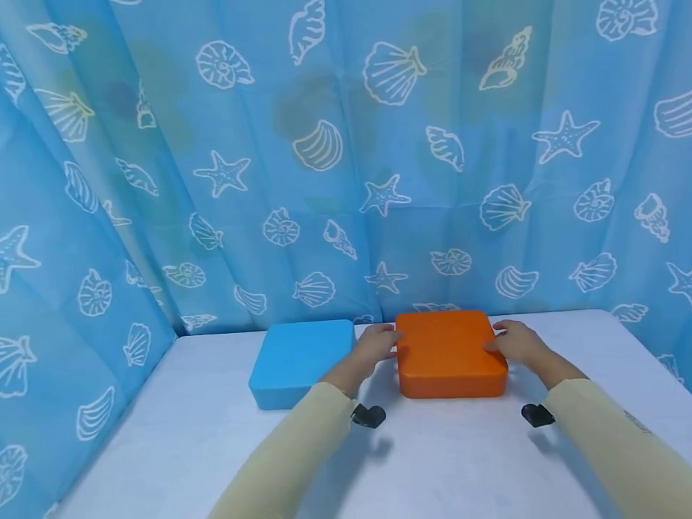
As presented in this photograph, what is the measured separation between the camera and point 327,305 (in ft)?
2.737

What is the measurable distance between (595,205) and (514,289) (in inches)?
9.22

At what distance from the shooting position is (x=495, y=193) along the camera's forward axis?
655 mm

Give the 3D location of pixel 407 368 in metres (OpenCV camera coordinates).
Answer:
(0.108, 0.213, 0.628)

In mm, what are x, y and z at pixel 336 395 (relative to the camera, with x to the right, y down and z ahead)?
(-13, 207, 490)

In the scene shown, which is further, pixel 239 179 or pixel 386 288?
pixel 386 288

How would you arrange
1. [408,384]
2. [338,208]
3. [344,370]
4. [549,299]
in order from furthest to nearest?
[549,299] → [338,208] → [408,384] → [344,370]

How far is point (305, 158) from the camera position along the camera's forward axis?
0.651m

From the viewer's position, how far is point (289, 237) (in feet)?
2.435

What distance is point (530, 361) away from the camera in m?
0.516

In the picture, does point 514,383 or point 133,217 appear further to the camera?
point 133,217

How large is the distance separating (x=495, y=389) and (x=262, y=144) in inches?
24.73

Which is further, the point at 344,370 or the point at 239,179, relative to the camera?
the point at 239,179

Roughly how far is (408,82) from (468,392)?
1.910ft

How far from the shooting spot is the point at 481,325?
0.682m

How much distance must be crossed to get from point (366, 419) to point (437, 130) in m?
0.525

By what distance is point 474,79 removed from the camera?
555mm

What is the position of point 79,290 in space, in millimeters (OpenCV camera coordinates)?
(-417, 54, 572)

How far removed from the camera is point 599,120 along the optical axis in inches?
23.17

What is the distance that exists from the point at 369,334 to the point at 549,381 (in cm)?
26.5

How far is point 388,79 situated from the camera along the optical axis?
0.569 meters

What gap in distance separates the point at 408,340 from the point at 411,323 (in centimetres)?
5.0

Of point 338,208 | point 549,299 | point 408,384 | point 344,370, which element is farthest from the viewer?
point 549,299
